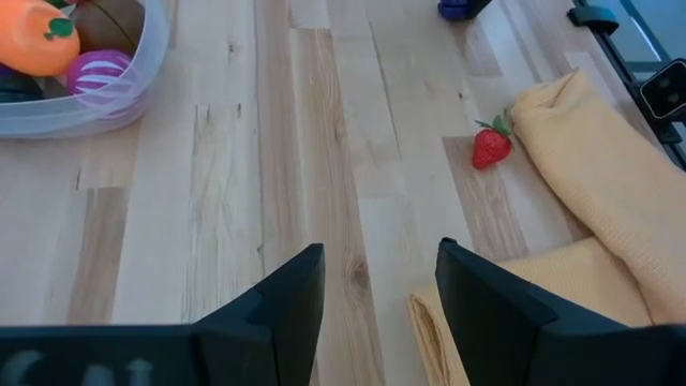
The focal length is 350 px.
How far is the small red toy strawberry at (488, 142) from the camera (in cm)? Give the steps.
Actual span ≈ 2.8 cm
Edge pixels: (475, 142), (510, 142)
Span in pixels = 510 − 475 = 35 px
Depth = focal length × actual span / span in pixels = 350 × 2.8 / 35 = 28.0 cm
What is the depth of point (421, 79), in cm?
35.2
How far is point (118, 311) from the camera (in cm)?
22.9
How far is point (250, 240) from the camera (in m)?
0.259
